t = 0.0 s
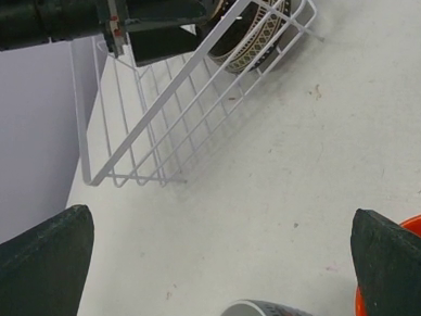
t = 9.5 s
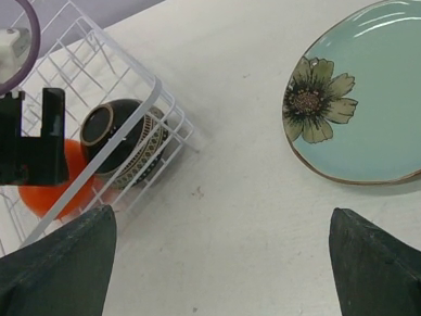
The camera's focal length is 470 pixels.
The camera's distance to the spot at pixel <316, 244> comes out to 41.7 cm.
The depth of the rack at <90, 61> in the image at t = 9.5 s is 78.8 cm.
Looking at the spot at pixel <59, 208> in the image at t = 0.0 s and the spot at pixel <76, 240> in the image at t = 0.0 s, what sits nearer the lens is the spot at pixel <76, 240> in the image at t = 0.0 s.
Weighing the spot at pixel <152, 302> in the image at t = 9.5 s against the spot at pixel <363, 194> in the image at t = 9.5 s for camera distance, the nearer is the spot at pixel <363, 194> in the image at t = 9.5 s.
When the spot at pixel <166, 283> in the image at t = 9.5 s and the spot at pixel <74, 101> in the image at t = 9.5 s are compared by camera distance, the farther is the spot at pixel <74, 101> in the image at t = 9.5 s.
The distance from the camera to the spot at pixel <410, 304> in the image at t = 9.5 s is 8.2 cm.
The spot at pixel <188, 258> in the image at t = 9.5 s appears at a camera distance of 49.5 cm.
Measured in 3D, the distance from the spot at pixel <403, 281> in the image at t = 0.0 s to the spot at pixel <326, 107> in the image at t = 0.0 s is 34.4 cm.
